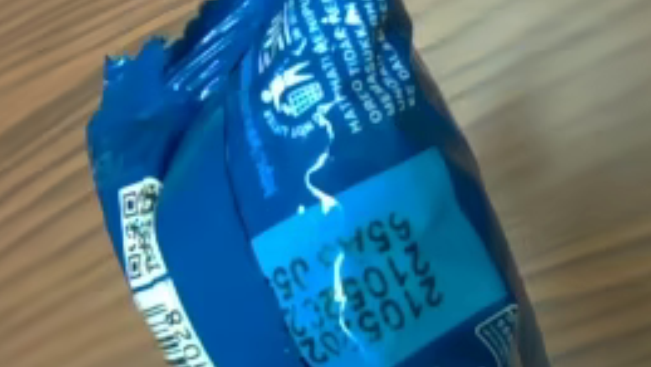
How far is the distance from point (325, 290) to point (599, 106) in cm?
19.5

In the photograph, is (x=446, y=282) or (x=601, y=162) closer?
(x=446, y=282)

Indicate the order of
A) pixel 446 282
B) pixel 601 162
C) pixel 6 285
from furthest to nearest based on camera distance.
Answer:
pixel 6 285 → pixel 601 162 → pixel 446 282

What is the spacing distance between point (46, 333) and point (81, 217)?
4.6 centimetres

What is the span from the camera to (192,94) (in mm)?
94

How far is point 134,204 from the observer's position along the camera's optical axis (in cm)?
9.3

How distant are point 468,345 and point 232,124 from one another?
3.3cm

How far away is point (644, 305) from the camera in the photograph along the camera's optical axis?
251 millimetres

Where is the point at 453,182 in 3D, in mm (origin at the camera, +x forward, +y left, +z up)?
(83, -13, 0)

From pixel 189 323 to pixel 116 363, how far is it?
22.7 cm

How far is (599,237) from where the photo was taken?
254mm

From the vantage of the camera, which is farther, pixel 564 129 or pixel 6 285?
pixel 6 285

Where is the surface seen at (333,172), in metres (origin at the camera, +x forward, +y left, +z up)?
(0.081, -0.001, 0.001)

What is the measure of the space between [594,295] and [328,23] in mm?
199

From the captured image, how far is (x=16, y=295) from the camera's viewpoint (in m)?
0.311

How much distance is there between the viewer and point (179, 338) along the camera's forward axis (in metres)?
0.090

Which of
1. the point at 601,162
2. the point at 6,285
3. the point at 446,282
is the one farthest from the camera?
the point at 6,285

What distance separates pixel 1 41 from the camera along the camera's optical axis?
1.007 ft

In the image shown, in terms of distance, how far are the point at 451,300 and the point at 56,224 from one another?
0.249 m

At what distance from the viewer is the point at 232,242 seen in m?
0.085

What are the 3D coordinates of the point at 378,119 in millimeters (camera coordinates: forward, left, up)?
(82, -5, 6)

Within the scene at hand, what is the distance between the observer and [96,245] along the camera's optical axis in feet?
0.989
